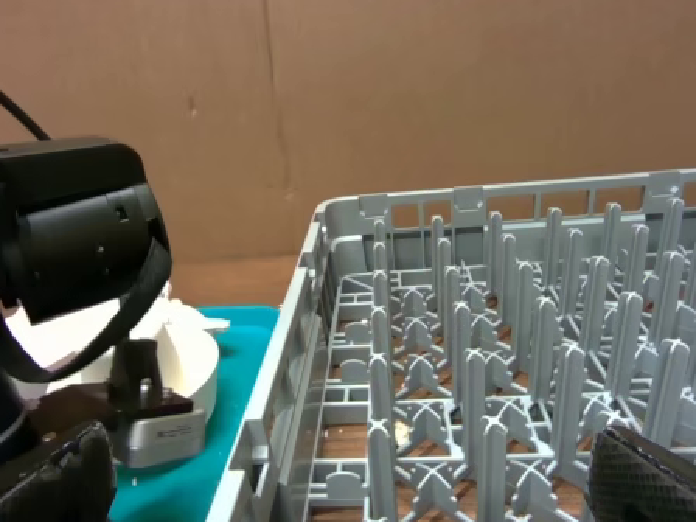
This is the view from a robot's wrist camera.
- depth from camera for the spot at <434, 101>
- Around 559mm.
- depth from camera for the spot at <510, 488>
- Around 281mm.
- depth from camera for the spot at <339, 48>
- Around 546mm.
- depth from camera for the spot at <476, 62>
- Around 538mm.
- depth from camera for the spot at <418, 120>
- Around 569mm.
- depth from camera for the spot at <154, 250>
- Around 211mm.
